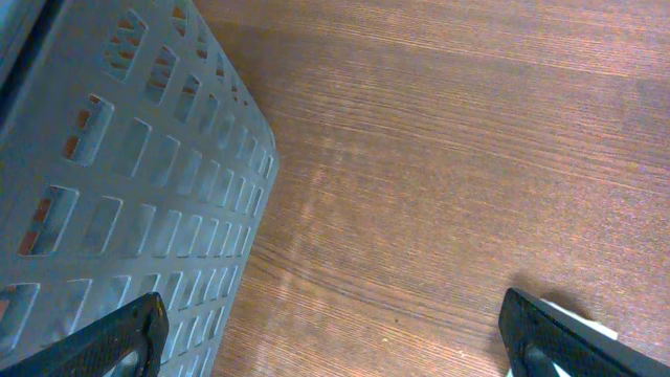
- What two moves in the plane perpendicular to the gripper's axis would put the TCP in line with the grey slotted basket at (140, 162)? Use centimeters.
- 9.2 cm left, 1.3 cm up.
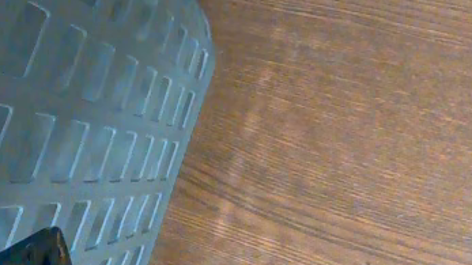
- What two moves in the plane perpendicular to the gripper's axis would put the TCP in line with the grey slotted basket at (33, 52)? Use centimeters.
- 9.2 cm left, 1.6 cm up.
